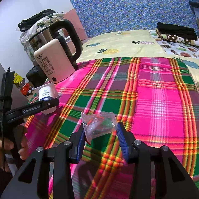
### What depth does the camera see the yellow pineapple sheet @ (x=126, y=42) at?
65.7 centimeters

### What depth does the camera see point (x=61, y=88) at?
29.9 centimeters

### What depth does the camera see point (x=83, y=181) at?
10.3 centimeters

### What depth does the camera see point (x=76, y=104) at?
22.2 centimeters

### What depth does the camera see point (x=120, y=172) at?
10.0 centimeters

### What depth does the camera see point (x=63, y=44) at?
28.1 centimeters

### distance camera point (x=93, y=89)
24.0 centimeters

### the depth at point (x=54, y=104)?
20.0 centimeters

